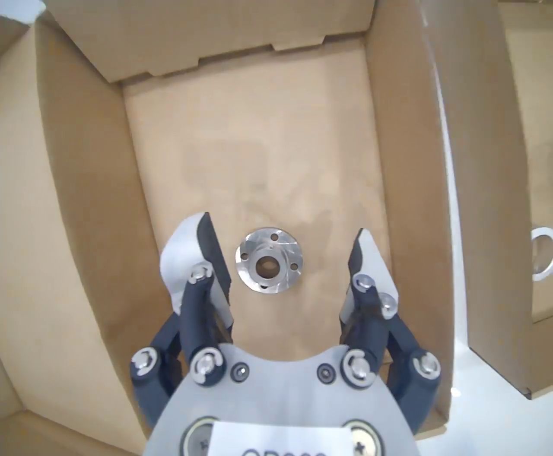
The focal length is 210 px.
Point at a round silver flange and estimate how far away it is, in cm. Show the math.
Pixel: (268, 267)
Endpoints: (235, 260), (302, 260)
Span in the image = 302 - 235 = 67 px
Real span ≈ 5.6 cm
Depth = focal length * real span / span in the image = 210 * 5.6 / 67 = 17.6 cm
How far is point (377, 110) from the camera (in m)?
0.155
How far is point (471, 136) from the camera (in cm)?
14.4
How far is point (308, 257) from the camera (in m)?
0.177
